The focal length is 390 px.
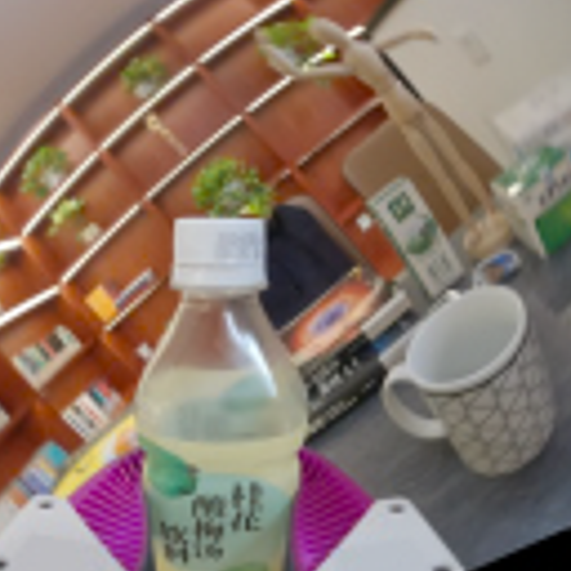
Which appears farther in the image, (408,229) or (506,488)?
(408,229)

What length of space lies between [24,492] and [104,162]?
199.8 centimetres

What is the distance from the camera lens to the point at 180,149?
2227 mm

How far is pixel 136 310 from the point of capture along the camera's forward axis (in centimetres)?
250.1

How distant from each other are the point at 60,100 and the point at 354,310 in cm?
242.1

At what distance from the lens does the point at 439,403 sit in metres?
0.19

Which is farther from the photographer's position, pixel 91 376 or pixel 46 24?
pixel 91 376

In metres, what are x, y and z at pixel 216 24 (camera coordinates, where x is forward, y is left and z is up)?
(2.089, 0.376, 1.699)

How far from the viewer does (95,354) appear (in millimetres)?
2431

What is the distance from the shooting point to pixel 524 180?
0.31 metres

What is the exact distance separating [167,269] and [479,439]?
243.8 centimetres

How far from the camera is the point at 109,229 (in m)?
2.24

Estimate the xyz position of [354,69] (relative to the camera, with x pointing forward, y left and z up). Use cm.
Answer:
(36.7, -8.2, 22.9)

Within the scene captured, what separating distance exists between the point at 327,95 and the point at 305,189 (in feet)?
2.05

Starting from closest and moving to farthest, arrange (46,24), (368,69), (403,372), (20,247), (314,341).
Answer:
(403,372) < (368,69) < (314,341) < (46,24) < (20,247)

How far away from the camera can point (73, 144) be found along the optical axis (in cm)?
215.9

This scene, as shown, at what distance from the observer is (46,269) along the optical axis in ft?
7.26
